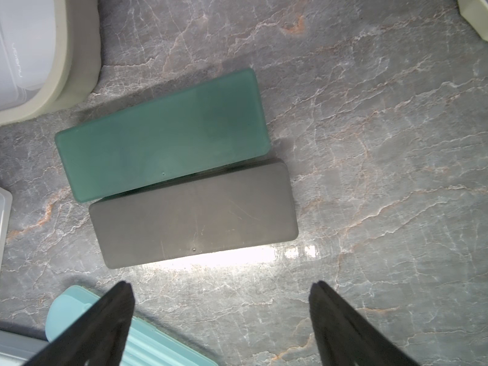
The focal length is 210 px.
Quick check: width of the dark grey case @ (232, 210) (cm)?

About 6.4 cm.

Measure longest side of the green case @ (198, 130). Use cm.

About 18.7 cm.

I want to know how far the dark grey case @ (232, 210) is from the camera. Use cm.

About 18.0 cm.

camera to the green case @ (198, 130) distance pls
Use cm.

About 17.3 cm.

